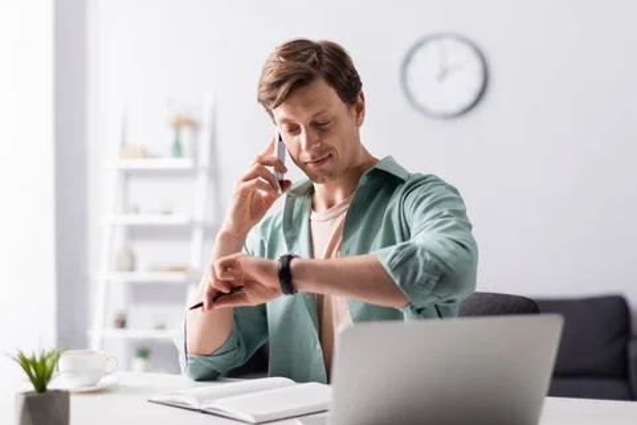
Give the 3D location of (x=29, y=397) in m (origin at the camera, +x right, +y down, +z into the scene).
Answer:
(-0.36, 0.23, 1.12)

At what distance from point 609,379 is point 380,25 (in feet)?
6.36

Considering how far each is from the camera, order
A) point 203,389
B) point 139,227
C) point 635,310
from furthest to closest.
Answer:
point 139,227
point 635,310
point 203,389

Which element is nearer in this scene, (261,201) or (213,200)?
(261,201)

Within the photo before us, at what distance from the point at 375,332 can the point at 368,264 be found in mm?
381

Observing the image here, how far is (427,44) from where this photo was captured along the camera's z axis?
164 inches

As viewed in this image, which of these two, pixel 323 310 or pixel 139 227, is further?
pixel 139 227

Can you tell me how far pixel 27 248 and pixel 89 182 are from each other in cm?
50

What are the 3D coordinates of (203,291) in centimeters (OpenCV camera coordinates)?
(-19, 13, 149)

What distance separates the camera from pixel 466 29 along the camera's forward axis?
13.5 ft

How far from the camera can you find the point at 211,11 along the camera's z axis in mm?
4583

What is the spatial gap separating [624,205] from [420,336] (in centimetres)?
319

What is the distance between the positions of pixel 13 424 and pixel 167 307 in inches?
133

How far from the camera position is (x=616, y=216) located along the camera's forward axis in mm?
3917

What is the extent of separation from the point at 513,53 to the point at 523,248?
0.90m

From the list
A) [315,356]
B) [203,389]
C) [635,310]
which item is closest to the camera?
[203,389]

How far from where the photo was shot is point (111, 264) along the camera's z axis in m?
4.62

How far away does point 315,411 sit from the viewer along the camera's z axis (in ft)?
4.17

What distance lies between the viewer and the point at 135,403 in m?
1.40

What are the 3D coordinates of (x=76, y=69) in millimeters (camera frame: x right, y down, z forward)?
(-1266, -748, 4695)

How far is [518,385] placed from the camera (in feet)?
3.47

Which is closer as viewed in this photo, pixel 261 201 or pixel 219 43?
pixel 261 201

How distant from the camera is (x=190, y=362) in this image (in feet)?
5.37
